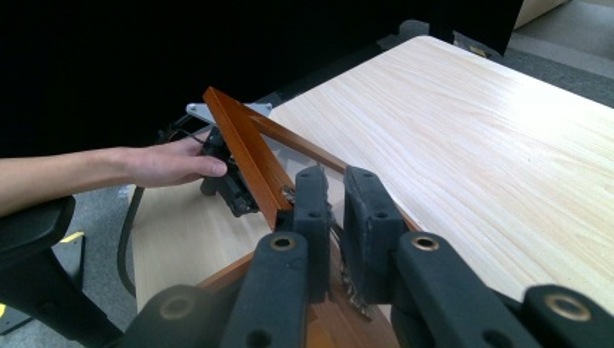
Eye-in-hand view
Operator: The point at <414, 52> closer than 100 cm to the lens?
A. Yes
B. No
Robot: A
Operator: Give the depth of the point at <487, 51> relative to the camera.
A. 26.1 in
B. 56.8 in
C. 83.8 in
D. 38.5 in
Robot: B
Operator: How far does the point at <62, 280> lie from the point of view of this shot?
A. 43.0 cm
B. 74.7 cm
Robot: A
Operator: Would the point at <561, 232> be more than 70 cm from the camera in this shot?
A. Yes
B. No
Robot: B
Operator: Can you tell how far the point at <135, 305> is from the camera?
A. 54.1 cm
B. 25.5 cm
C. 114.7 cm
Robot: C
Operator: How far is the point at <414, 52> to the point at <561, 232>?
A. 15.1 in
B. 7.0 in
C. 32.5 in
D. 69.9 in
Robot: A
